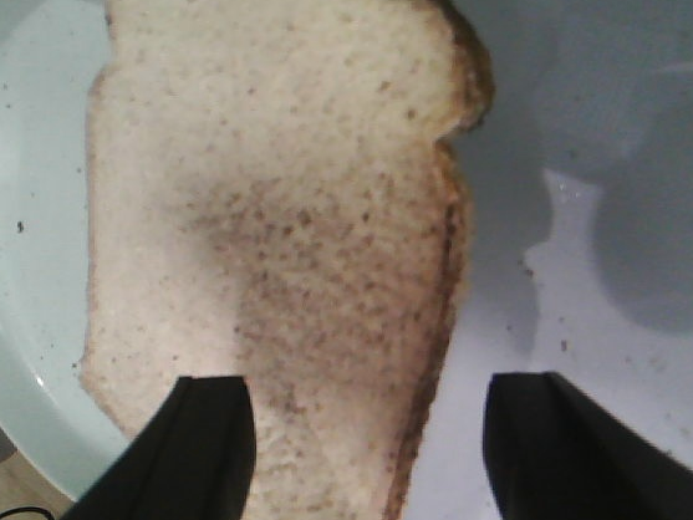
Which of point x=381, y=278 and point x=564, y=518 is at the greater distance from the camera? point x=381, y=278
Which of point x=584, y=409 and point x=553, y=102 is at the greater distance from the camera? point x=553, y=102
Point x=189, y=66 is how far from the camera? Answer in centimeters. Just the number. 13.6
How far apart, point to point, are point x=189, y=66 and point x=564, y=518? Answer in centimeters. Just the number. 11.3
